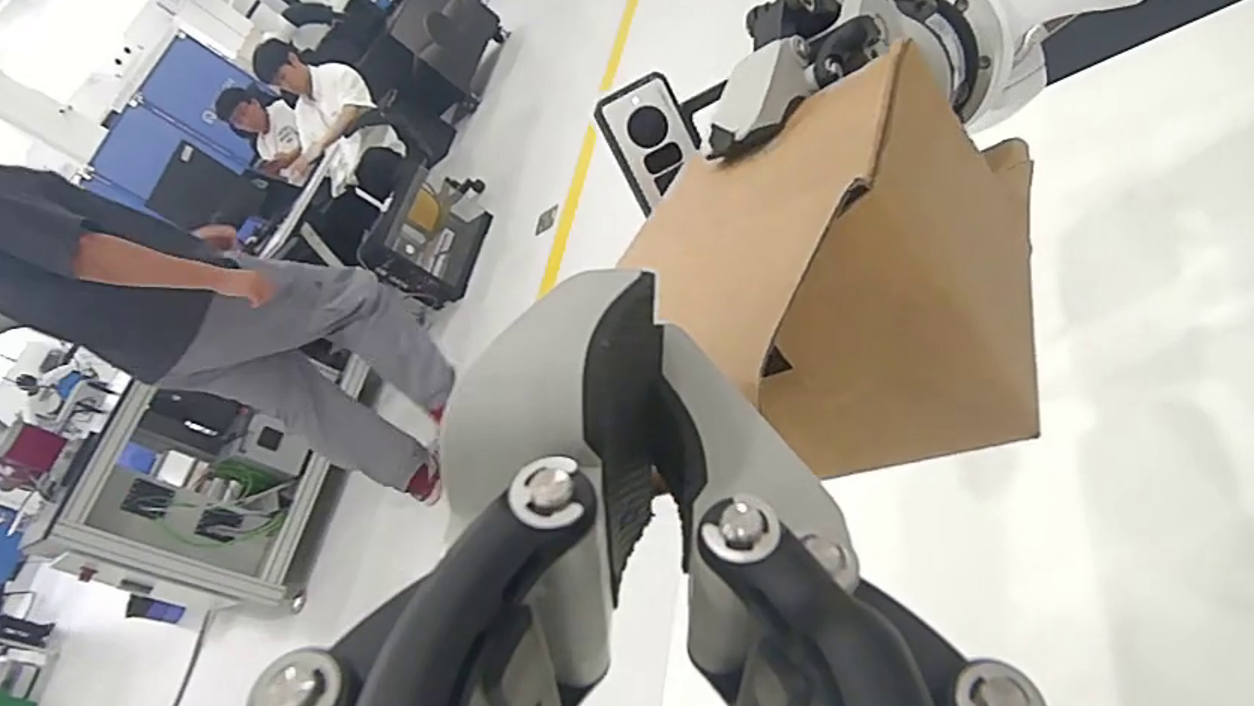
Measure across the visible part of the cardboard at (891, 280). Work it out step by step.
Actual size ~ 9.6 cm
Opposite edges: (761, 150), (1038, 427)
Apparent size = sqrt((1038 - 761)**2 + (427 - 150)**2) = 392 px
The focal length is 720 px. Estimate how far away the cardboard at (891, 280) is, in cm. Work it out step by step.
Depth = focal length * actual size / apparent size = 720 * 9.6 / 392 = 17.6 cm
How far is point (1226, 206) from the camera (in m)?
0.465
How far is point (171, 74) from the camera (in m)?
6.039
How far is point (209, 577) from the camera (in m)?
2.663
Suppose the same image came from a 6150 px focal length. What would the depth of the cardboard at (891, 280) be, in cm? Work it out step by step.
Depth = focal length * actual size / apparent size = 6150 * 9.6 / 392 = 150.6 cm
